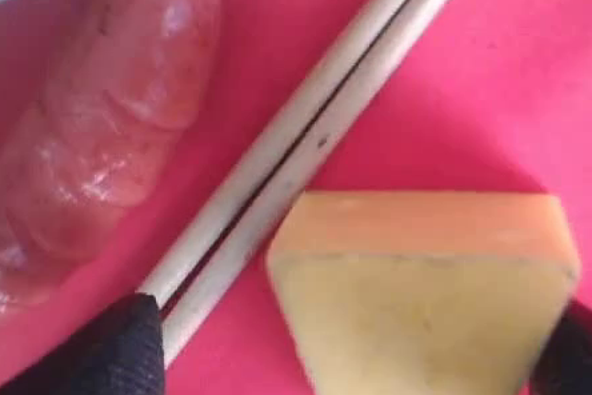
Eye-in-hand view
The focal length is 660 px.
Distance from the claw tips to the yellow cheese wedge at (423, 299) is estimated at 2 cm.
